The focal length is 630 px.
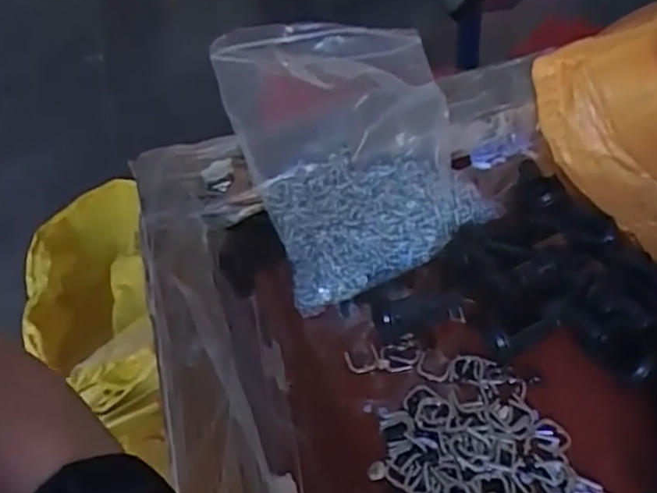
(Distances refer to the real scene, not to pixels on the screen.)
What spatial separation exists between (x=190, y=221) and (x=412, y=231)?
164mm

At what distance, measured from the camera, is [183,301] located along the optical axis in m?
0.398

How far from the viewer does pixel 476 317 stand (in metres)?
0.375

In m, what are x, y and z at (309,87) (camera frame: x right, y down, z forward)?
(-0.015, -0.122, 0.479)

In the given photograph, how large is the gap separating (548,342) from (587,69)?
242 mm

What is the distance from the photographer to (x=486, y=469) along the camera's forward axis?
12.09 inches

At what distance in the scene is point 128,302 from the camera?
102.2cm

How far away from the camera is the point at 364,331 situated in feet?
1.239

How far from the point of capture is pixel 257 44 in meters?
0.503

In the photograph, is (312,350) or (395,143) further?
(395,143)

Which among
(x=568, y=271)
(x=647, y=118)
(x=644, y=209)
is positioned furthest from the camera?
(x=647, y=118)

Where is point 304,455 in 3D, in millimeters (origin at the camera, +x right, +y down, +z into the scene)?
(-12, 109, 327)

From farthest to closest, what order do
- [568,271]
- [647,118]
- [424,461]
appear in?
[647,118] > [568,271] > [424,461]

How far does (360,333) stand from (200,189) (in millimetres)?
176

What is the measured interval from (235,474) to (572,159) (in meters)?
0.320

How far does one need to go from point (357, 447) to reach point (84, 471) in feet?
0.503

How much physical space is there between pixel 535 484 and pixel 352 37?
365 mm

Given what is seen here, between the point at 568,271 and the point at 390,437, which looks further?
the point at 568,271

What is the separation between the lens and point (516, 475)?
305mm

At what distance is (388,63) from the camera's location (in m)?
0.520

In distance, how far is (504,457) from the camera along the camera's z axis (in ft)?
1.021

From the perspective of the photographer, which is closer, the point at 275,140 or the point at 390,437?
the point at 390,437

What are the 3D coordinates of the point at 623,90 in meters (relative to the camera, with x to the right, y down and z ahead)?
(0.229, -0.121, 0.482)
